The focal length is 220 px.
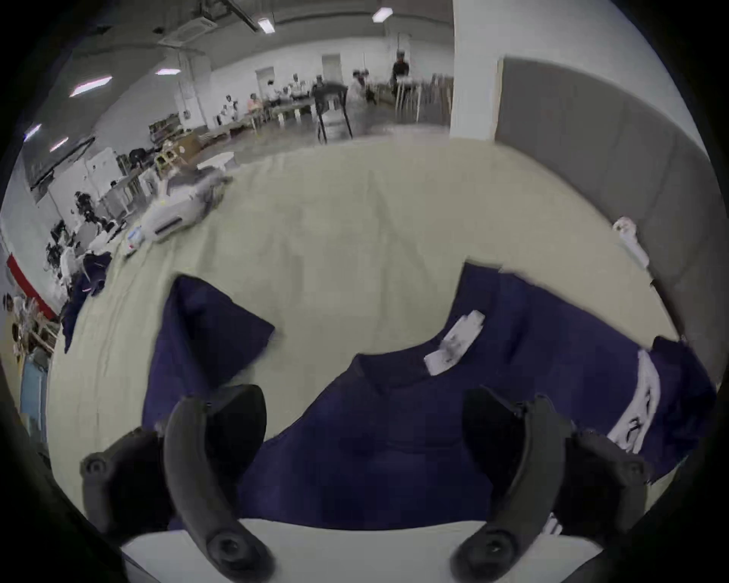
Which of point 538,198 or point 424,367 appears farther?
point 538,198

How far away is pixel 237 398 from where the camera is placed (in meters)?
0.072

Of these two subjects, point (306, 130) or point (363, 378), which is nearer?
point (363, 378)

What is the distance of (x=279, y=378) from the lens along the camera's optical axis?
5.53 inches

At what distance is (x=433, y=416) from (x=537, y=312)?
0.123 meters

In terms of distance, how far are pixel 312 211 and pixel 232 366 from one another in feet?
0.666

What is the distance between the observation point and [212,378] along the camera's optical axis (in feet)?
0.433

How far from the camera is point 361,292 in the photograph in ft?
0.586

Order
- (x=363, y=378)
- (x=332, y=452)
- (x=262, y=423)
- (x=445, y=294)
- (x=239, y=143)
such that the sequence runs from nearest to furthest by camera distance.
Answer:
(x=262, y=423), (x=332, y=452), (x=363, y=378), (x=445, y=294), (x=239, y=143)

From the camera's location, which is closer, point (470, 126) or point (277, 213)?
point (277, 213)

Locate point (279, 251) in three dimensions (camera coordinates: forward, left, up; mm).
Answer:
(219, 93, 44)

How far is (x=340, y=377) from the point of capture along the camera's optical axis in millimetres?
139

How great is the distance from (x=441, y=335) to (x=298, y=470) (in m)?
0.135

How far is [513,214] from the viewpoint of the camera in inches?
9.19

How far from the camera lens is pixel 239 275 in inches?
8.08

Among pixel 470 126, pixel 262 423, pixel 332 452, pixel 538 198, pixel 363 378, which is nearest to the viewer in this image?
pixel 262 423

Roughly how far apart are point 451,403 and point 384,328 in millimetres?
72

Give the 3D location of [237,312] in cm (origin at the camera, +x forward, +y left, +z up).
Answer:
(17.0, 11.3, -1.8)

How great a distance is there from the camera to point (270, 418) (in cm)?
12.3

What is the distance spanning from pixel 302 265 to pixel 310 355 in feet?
0.304

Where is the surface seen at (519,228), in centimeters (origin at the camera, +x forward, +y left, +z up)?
(21.6, -19.2, 7.9)

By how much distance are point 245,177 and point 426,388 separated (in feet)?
1.712

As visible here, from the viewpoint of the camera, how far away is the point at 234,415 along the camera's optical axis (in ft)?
0.217
